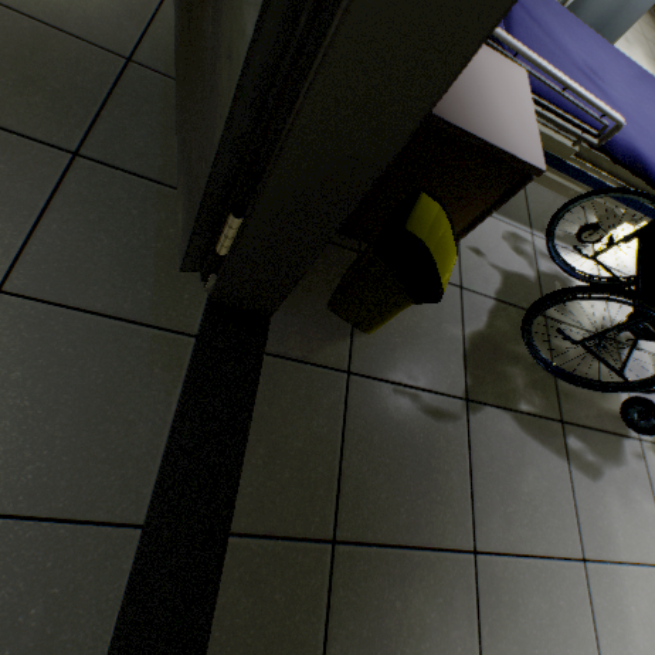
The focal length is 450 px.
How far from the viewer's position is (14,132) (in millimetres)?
1431

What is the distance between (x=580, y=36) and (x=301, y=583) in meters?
2.64

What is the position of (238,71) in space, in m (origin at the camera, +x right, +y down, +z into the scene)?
(-0.16, -0.46, 0.79)

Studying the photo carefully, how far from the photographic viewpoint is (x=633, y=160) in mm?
1835

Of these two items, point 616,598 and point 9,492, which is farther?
point 616,598

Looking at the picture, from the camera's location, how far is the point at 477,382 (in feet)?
5.84

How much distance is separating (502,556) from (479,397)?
530 millimetres

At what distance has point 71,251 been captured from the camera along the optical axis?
1.37m

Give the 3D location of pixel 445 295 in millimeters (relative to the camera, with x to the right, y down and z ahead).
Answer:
(511, -140, 1884)

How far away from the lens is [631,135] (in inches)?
72.2

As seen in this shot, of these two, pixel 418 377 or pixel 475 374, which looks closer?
pixel 418 377

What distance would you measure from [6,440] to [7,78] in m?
1.12

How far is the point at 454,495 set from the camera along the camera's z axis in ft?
5.13

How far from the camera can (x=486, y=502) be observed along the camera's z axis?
160cm

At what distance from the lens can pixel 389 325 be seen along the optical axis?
1712 mm

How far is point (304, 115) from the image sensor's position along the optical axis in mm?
765

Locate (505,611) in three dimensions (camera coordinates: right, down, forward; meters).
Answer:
(0.57, 0.89, 1.48)

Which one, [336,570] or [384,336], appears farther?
[384,336]

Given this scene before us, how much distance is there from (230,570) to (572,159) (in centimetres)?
199

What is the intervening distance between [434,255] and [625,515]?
1.46m

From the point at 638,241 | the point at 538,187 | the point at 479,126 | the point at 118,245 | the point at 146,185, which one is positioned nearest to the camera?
the point at 479,126

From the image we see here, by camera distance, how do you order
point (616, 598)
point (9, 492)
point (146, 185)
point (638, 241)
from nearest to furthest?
point (9, 492) < point (146, 185) < point (616, 598) < point (638, 241)

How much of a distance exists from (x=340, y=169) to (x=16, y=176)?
1.07 m
